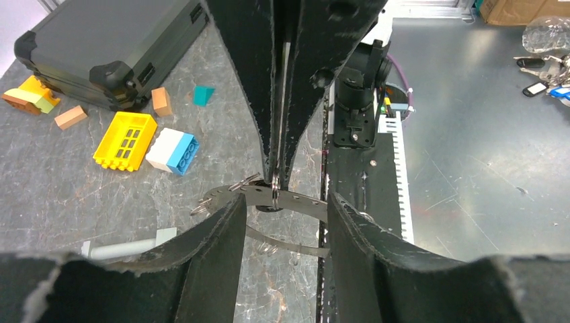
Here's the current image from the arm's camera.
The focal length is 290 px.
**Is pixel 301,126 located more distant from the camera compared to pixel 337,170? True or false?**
false

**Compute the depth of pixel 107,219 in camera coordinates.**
about 17.9 in

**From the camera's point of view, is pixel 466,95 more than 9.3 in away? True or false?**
true

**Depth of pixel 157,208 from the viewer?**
about 18.1 in

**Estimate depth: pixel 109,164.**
about 18.9 in

